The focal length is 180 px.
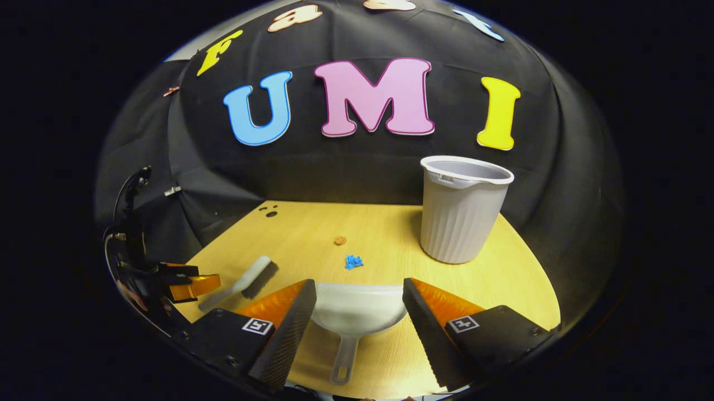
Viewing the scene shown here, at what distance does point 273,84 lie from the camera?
46.2 centimetres

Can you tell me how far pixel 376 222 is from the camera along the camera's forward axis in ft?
2.033

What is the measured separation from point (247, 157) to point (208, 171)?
0.962 ft

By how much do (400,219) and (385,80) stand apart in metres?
0.548

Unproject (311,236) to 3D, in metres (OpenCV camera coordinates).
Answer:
(-0.153, 0.118, 0.566)

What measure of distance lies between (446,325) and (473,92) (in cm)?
68.5

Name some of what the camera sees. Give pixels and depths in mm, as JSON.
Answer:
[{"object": "dustpan", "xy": [357, 309], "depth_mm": 301}]

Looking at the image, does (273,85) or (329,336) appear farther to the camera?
(273,85)

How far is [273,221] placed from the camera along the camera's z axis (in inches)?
26.14

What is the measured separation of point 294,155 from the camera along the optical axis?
0.649 meters

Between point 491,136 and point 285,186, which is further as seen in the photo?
point 285,186

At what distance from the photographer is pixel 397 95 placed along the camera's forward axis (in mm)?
457

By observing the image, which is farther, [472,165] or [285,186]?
[285,186]

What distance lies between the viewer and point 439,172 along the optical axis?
31.4 centimetres

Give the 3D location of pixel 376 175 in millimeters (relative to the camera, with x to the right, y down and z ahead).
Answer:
(68, -126, 656)

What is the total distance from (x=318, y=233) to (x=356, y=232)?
127 millimetres

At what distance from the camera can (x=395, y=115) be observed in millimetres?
502

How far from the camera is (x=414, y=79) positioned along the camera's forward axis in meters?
0.410
